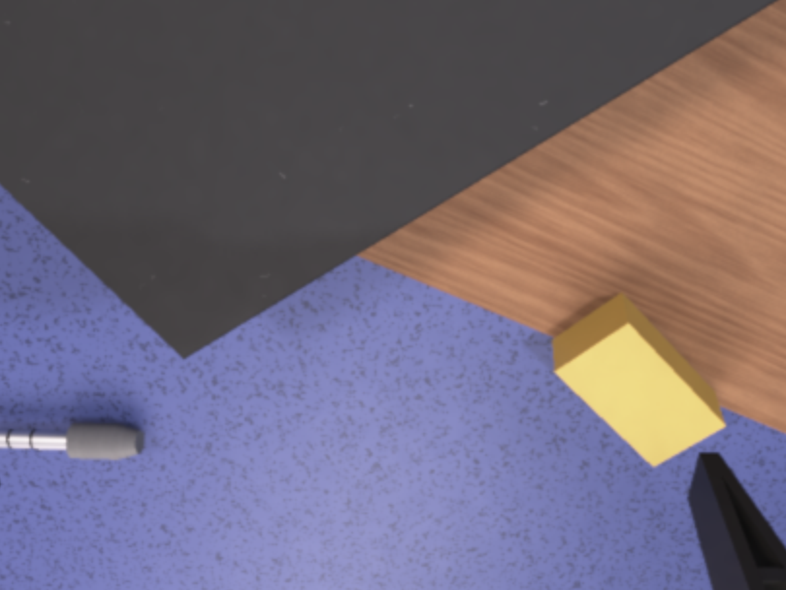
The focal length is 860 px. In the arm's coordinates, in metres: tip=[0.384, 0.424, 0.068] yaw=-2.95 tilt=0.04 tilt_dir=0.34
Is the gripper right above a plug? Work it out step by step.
Plug: at (72, 439)
Spot straight below the gripper: (403, 200)
Error right in the picture ≈ -0.111 m
Error up in the picture ≈ -0.105 m
Picture right, in the arm's axes = (cos(yaw), sin(yaw)) = (cos(-2.95), sin(-2.95)) = (-0.982, -0.190)
Picture up, in the arm's axes = (-sin(yaw), cos(yaw)) = (0.190, -0.982)
Move = error right · picture right + error up · picture up = -0.111 · (-0.982, -0.190) + (-0.105) · (0.190, -0.982) = (0.089, 0.124) m
New position = tip + move = (0.384, 0.424) + (0.089, 0.124) = (0.473, 0.548) m
Length of the move = √(0.089² + 0.124²) = 0.153 m
Lined up (within 0.02 m)? 0.153 ≥ 0.02, so no
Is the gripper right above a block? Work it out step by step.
Block: at (637, 381)
Spot straight below the gripper: (403, 200)
Error right in the picture ≈ 0.063 m
Error up in the picture ≈ -0.064 m
Picture right, in the arm's axes = (cos(yaw), sin(yaw)) = (cos(-2.95), sin(-2.95)) = (-0.982, -0.190)
Picture up, in the arm's axes = (-sin(yaw), cos(yaw)) = (0.190, -0.982)
Move = error right · picture right + error up · picture up = 0.063 · (-0.982, -0.190) + (-0.064) · (0.190, -0.982) = (-0.074, 0.051) m
New position = tip + move = (0.384, 0.424) + (-0.074, 0.051) = (0.310, 0.475) m
Length of the move = √((-0.074)² + 0.051²) = 0.090 m
Lined up (within 0.02 m)? 0.090 ≥ 0.02, so no
